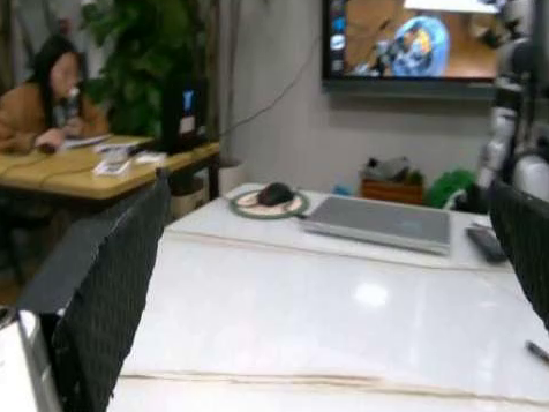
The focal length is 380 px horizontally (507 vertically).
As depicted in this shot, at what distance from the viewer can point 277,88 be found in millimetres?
2768

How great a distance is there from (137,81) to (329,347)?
8.041 ft

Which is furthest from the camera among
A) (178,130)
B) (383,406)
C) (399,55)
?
(399,55)

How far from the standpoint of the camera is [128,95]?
8.563 feet

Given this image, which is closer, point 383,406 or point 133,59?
point 383,406

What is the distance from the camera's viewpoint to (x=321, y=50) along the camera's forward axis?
250.2 centimetres

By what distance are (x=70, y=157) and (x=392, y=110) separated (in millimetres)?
1895

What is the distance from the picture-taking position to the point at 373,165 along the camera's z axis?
238.3cm

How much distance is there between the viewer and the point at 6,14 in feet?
10.794

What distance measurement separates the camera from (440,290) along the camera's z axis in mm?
622

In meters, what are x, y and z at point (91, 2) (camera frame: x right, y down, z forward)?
(-1.340, -1.118, 2.731)

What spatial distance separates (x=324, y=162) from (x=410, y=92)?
0.713m

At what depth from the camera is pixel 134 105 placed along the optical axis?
2.620m

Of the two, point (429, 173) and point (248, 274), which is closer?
point (248, 274)

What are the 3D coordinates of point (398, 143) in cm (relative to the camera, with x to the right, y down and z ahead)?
(83.9, -31.8, 248.5)

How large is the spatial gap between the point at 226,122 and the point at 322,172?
2.627 ft

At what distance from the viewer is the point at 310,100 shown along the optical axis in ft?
8.813

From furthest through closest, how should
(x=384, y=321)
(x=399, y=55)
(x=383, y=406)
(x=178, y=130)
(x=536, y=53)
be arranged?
(x=399, y=55) > (x=178, y=130) > (x=536, y=53) > (x=384, y=321) > (x=383, y=406)

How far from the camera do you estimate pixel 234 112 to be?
294.8 cm

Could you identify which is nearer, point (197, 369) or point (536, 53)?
point (197, 369)

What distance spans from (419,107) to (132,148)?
1.751 meters

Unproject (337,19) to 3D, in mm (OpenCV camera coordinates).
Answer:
(414, -923, 2405)

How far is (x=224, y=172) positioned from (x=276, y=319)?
6.927 feet
